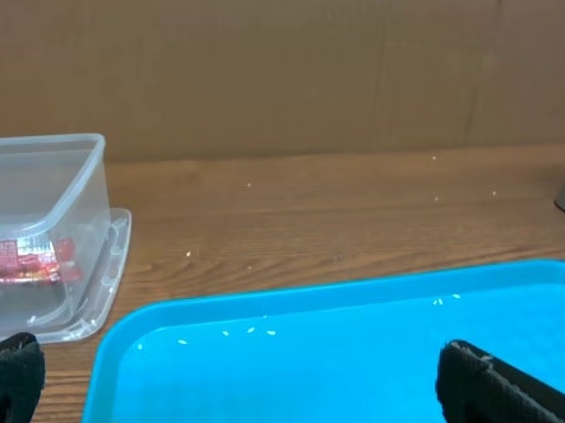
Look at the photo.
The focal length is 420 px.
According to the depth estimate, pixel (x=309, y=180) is 55.5 cm from the camera.
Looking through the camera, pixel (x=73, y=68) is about 52.3 cm away.
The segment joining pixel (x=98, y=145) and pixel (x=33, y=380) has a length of 32.8 cm.
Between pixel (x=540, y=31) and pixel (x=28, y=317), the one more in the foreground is pixel (x=28, y=317).
